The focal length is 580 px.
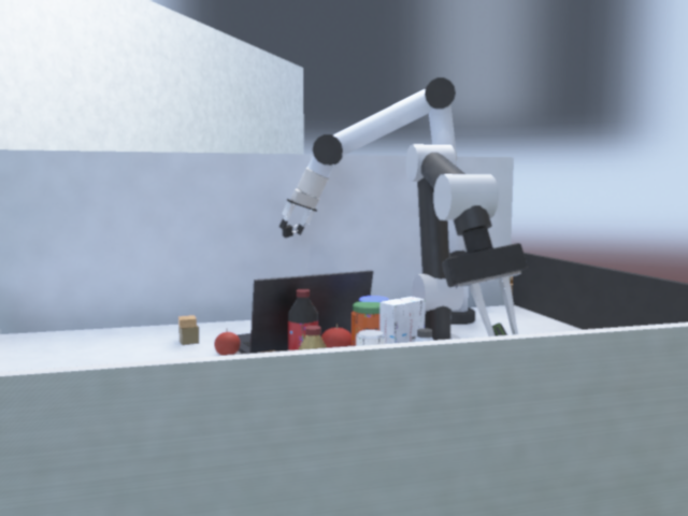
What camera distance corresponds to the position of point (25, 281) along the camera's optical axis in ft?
5.45

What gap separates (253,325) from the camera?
52.21 inches

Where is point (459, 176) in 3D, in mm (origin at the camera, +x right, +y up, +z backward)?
(225, 158, -1125)

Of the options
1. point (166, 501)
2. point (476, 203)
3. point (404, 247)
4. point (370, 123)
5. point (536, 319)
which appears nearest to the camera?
point (166, 501)

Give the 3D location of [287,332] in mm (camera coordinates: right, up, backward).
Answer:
(-134, -178, -1377)

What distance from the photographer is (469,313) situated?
1.72 meters

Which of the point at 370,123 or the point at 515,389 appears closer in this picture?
the point at 515,389

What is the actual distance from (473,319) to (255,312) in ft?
2.36

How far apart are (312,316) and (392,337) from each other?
0.695ft

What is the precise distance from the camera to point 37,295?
1.67m

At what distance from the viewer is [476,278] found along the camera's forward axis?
1094 mm

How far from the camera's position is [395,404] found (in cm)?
85.6

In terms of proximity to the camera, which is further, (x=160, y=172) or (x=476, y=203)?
(x=160, y=172)

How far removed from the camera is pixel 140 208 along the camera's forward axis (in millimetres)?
1716

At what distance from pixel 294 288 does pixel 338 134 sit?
54.1 centimetres

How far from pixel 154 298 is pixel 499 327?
1094 millimetres

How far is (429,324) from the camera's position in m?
1.40

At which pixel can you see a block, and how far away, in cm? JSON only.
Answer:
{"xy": [188, 335], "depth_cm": 149.1}
